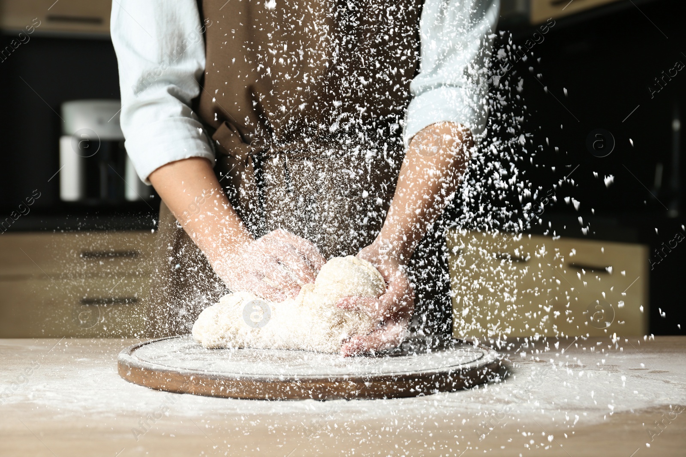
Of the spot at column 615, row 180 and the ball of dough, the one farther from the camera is the spot at column 615, row 180.
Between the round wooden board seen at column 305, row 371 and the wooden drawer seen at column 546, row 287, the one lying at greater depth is the wooden drawer.
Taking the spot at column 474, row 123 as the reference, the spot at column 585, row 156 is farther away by 1.0 metres.
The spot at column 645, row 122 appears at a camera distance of 2.1 metres.
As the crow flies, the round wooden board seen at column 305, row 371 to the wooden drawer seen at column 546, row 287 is 1.1 metres.
